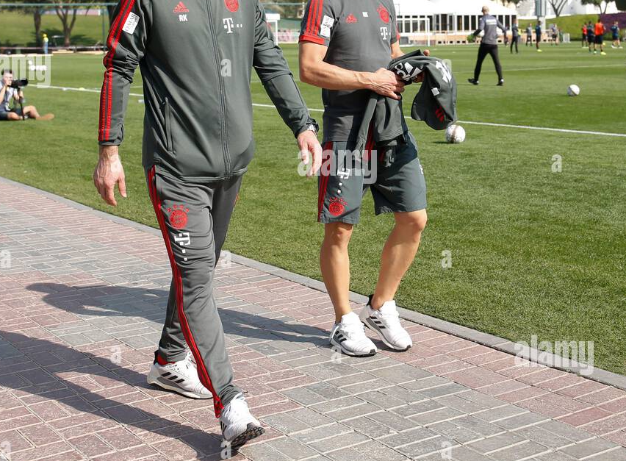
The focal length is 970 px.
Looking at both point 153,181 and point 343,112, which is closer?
point 153,181

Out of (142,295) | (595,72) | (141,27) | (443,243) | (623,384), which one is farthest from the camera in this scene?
(595,72)

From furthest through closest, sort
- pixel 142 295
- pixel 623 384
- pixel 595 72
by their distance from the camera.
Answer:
1. pixel 595 72
2. pixel 142 295
3. pixel 623 384

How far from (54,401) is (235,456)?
43.9 inches

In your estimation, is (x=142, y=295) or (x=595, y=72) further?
(x=595, y=72)

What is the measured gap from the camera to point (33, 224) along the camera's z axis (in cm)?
897

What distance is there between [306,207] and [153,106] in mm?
5505

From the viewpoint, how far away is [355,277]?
6.88 m

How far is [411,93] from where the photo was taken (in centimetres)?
2141

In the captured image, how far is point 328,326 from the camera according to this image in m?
5.78

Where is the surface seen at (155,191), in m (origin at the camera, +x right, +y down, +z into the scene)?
(-0.65, -0.16, 4.00)

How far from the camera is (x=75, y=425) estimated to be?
4280mm

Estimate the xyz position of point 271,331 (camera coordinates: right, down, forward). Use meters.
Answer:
(-0.24, 0.59, 5.69)

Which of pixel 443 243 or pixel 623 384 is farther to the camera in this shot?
pixel 443 243

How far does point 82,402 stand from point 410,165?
2063mm

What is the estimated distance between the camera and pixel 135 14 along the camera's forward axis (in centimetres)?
386

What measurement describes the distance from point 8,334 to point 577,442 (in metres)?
3.31

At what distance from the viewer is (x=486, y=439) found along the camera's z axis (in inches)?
159

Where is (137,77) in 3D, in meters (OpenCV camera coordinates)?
(-5.51, -4.81, 30.46)

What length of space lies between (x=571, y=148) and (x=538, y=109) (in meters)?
5.37

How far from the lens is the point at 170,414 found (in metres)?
4.43

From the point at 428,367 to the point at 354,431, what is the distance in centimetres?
93

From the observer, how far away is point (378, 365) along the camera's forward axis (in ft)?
16.6
